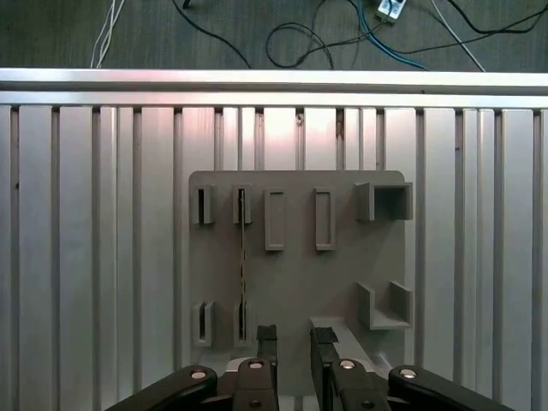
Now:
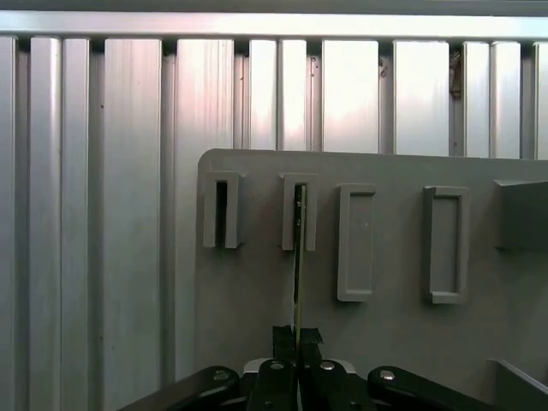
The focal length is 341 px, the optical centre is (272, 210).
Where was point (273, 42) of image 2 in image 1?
[236, 108]
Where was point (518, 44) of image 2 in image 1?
[375, 109]
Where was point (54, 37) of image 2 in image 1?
[113, 106]
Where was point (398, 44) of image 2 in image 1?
[307, 109]
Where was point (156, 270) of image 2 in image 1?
[170, 236]
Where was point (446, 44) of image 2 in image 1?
[334, 109]
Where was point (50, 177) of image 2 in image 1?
[111, 184]
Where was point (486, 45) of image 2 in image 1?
[357, 110]
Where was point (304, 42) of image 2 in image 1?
[253, 108]
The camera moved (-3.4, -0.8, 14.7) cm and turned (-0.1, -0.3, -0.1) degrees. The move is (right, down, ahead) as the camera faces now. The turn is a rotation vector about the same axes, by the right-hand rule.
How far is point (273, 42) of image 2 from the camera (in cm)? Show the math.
Same point in image 1: (236, 108)
Lens distortion: small
Corrected for the turn = (236, 108) rotated by (0.1, 0.3, 0.1) degrees = (238, 107)
Shift in y = 107 - 42 = 65 px
Pixels from centre = 107 - 210 = -103 px
Depth = (focal length × move down - pixels from centre × move ahead) / shift = (341 × (-0.8) - (-103) × 14.7) / 65 = (-272.8 - (-1514.1)) / 65 = 1241.3 / 65 = 19.1 cm
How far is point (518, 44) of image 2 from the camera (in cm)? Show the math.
Same point in image 1: (375, 109)
Lens distortion: small
Corrected for the turn = (375, 109) rotated by (0.1, 0.3, 0.1) degrees = (377, 108)
Shift in x = 377 - 518 = -141 px
Pixels from centre = 377 - 272 = 105 px
Depth = (focal length × move right - pixels from centre × move ahead) / shift = (341 × (-3.4) - 105 × 14.7) / (-141) = (-1159.4 - 1543.5) / (-141) = -2702.9 / (-141) = 19.2 cm
